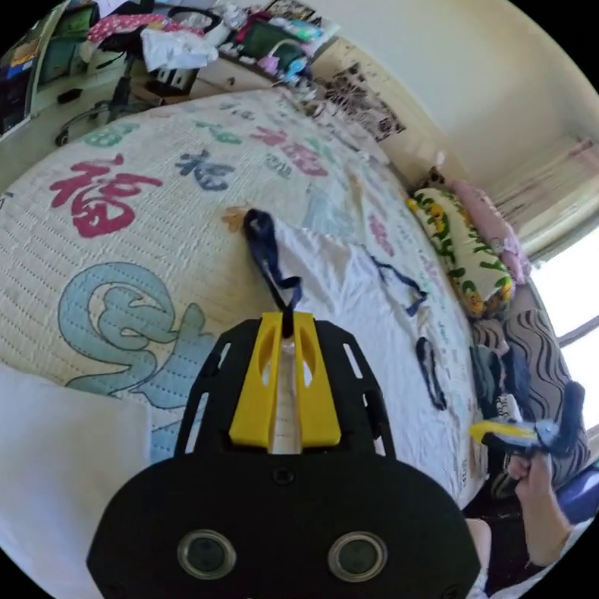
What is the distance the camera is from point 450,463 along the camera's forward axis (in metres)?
0.329

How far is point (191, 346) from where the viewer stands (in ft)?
0.519

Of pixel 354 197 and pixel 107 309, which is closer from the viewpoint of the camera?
pixel 107 309

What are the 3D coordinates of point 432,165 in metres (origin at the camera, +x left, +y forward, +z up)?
(-1.196, 1.476, 1.200)

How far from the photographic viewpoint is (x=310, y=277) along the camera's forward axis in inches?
10.65

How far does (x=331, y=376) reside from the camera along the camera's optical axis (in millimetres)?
80

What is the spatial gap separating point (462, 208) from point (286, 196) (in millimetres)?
1501

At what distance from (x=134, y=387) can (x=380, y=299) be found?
378 millimetres

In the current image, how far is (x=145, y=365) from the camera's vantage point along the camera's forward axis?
0.130m

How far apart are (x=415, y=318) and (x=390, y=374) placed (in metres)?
0.208

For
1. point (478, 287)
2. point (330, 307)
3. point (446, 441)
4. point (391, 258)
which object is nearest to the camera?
point (330, 307)

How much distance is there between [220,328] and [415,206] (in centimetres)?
140.3

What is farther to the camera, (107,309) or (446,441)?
(446,441)

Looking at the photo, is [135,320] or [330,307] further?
[330,307]

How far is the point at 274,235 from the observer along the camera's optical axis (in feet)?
0.798

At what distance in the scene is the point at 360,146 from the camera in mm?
1057

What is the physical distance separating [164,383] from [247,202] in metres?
0.239

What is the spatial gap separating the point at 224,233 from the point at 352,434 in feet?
0.744

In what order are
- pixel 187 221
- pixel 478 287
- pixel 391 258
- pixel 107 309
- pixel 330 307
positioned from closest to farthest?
1. pixel 107 309
2. pixel 187 221
3. pixel 330 307
4. pixel 391 258
5. pixel 478 287

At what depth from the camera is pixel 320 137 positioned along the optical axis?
716mm

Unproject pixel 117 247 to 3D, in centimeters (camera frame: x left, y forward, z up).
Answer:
(16.3, 14.6, 4.9)

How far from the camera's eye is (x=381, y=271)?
0.432 metres

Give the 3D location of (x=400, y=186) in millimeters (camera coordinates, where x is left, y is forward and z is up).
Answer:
(-782, 1408, 873)
